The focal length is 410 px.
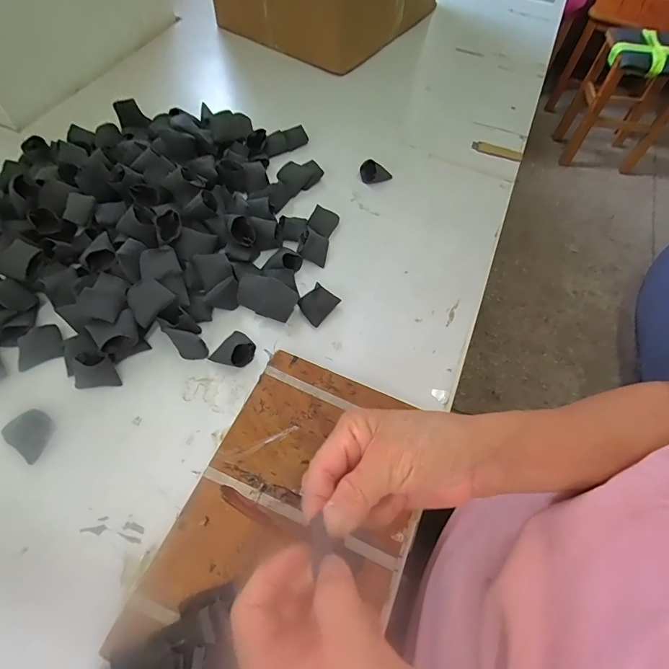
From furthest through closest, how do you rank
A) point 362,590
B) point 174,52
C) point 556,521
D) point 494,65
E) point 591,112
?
1. point 591,112
2. point 174,52
3. point 494,65
4. point 362,590
5. point 556,521

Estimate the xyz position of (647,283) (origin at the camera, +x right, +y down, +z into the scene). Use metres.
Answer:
(0.986, -0.160, 1.275)

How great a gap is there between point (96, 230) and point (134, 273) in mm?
113

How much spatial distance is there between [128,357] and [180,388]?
67 millimetres

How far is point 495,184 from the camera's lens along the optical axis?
1.935 ft

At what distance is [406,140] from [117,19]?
640mm

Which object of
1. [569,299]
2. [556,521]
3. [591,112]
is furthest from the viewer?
[591,112]

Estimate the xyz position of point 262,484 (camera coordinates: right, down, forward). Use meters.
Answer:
(-0.062, 0.130, 0.352)

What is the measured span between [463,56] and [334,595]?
2.947 feet

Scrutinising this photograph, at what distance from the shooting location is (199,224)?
0.471 meters

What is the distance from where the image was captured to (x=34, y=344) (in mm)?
411

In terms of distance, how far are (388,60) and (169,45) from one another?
463 millimetres

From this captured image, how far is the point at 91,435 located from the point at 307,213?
35.4 centimetres

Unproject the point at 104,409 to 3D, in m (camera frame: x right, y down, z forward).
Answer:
(-0.222, 0.072, 0.391)

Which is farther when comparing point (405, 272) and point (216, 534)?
point (405, 272)

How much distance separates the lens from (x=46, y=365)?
410 mm

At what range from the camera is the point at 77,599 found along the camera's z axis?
31.2 cm

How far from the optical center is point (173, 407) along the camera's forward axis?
1.296 ft

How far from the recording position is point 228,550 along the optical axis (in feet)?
1.061

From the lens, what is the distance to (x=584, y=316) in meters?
1.383

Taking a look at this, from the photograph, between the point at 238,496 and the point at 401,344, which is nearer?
the point at 238,496

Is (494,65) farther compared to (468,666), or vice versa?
(494,65)

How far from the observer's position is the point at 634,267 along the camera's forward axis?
5.133 feet
